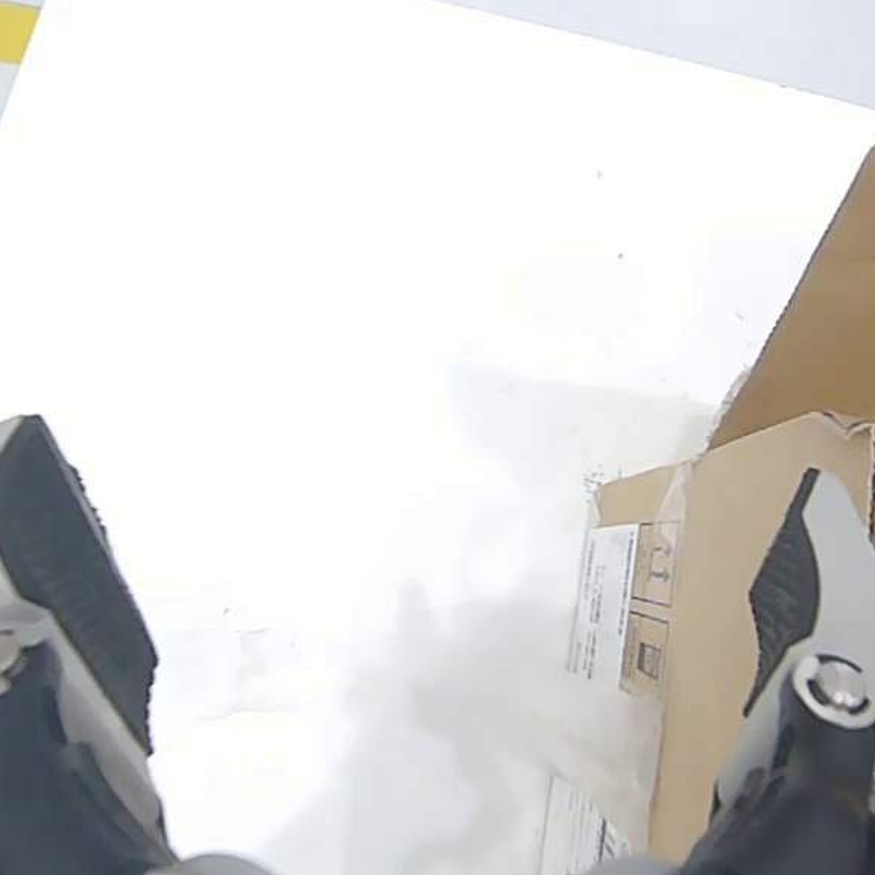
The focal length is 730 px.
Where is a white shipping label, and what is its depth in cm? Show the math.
Pixel: (611, 544)
Edge pixels: (593, 679), (613, 526)
Span in pixels = √((613 - 593)² + (679 - 526)²) = 154 px
Actual span ≈ 8.3 cm
Distance = focal length · actual span / span in pixels = 730 · 8.3 / 154 = 39.3 cm
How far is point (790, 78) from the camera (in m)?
1.14
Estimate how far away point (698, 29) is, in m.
1.14
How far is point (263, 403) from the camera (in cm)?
42.1
